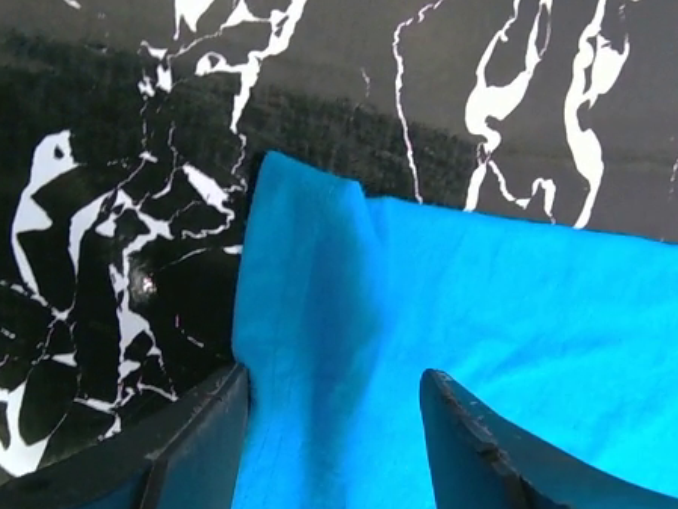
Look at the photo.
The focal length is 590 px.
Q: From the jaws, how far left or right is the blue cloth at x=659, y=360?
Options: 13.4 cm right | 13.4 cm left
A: 13.4 cm right
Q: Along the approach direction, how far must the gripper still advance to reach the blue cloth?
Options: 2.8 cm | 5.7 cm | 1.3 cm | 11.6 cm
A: 5.7 cm
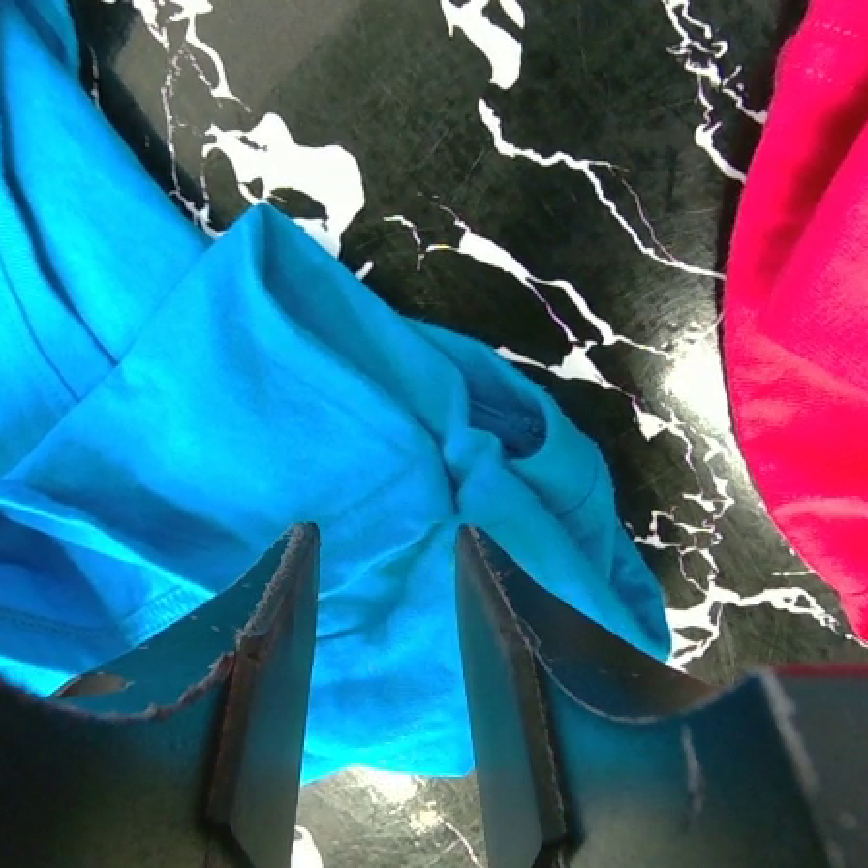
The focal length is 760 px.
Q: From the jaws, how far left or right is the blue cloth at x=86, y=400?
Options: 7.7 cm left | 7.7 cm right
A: 7.7 cm left
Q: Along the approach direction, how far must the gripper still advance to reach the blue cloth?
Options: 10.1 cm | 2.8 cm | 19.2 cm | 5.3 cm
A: 5.3 cm
